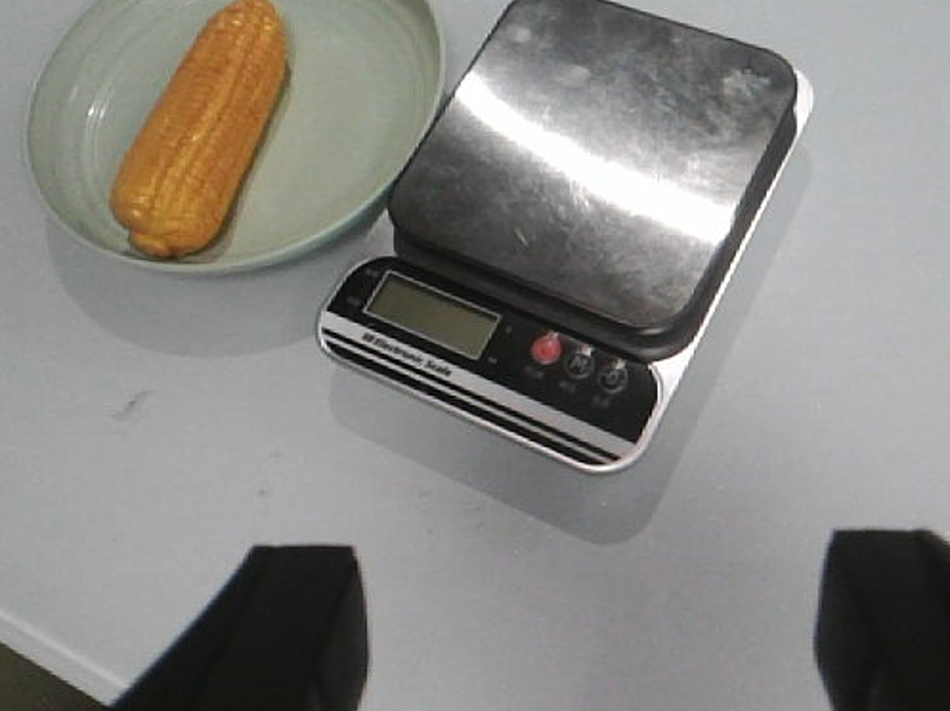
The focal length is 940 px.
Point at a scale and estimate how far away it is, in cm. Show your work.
Position in the image: (578, 201)
Opposite edges: (421, 142), (723, 287)
Span in the image = sqrt((723 - 421)^2 + (287 - 142)^2) = 335 px
Real span: about 14.1 cm
Depth = focal length * real span / span in the image = 940 * 14.1 / 335 = 39.6 cm
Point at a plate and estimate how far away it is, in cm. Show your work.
Position in the image: (366, 43)
Opposite edges: (44, 200), (430, 6)
Span in the image = sqrt((430 - 44)^2 + (200 - 6)^2) = 432 px
Real span: about 19.5 cm
Depth = focal length * real span / span in the image = 940 * 19.5 / 432 = 42.4 cm
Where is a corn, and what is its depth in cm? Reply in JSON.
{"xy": [186, 163], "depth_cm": 40.1}
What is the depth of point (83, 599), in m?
0.370
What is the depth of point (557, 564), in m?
0.357
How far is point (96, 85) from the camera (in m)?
0.469
